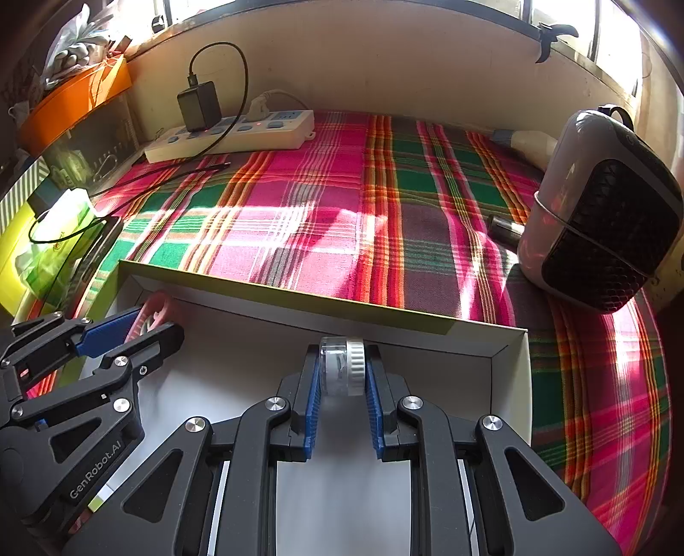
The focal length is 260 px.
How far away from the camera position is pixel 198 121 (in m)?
0.258

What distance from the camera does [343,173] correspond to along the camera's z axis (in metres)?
0.227

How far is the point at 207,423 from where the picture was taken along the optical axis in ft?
0.207

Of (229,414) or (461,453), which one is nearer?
(461,453)

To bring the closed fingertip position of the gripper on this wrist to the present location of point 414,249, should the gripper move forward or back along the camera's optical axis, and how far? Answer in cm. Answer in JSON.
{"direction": "forward", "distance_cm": 4.4}

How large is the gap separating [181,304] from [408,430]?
0.149m

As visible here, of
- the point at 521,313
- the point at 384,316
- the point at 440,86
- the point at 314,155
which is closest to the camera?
the point at 384,316

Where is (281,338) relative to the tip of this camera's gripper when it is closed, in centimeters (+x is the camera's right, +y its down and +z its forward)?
(-3.2, -0.9, 0.6)

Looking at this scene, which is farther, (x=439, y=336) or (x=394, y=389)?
(x=439, y=336)

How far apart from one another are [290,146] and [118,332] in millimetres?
244

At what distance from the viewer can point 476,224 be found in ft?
0.625

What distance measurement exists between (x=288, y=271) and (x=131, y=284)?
0.381 feet

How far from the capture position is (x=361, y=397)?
11.8cm

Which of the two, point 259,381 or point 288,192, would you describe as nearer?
point 259,381

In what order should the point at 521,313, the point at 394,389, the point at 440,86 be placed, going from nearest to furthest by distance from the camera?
the point at 394,389
the point at 521,313
the point at 440,86

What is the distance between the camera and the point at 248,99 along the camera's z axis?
0.316 meters

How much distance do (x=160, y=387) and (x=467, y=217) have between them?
24.9cm

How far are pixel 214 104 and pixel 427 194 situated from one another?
29.9 cm

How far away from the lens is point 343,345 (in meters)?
0.107

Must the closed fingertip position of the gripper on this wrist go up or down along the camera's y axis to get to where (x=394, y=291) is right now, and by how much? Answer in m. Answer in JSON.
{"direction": "up", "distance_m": 0.034}

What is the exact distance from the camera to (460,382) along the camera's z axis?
0.119 m

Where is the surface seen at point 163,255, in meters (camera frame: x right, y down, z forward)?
(-0.140, -0.025, 0.174)

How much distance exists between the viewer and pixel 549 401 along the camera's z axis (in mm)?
108

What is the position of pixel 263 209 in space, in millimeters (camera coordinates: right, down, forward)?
(-62, -62, 199)

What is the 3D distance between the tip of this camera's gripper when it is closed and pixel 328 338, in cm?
2.2

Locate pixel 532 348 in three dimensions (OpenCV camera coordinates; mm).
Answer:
(120, 38, 128)
